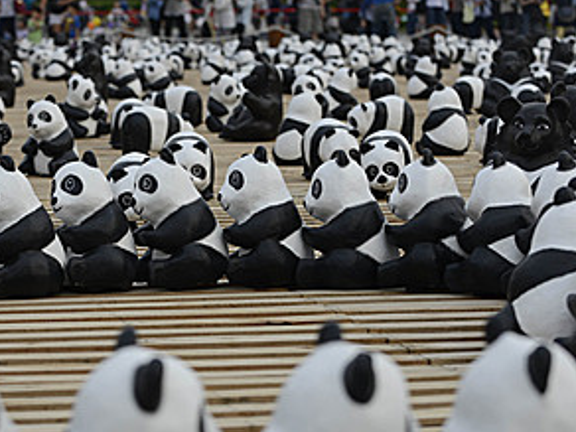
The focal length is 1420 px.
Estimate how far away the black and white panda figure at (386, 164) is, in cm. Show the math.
Edge pixels: (383, 130), (383, 198)
Physical size ≈ 31.0 cm
Apparent size = 198 − 130 = 68 px
Depth = focal length × physical size / apparent size = 1420 × 31.0 / 68 = 647.4 cm
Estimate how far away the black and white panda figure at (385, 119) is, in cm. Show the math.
Edge pixels: (347, 119), (415, 119)
Physical size ≈ 39.2 cm
Apparent size = 415 − 347 = 68 px
Depth = focal length × physical size / apparent size = 1420 × 39.2 / 68 = 818.6 cm
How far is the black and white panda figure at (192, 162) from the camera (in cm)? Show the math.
Edge pixels: (169, 138), (213, 195)
Physical size ≈ 31.0 cm
Apparent size = √((213 − 169)² + (195 − 138)²) = 72 px
Depth = focal length × physical size / apparent size = 1420 × 31.0 / 72 = 611.4 cm
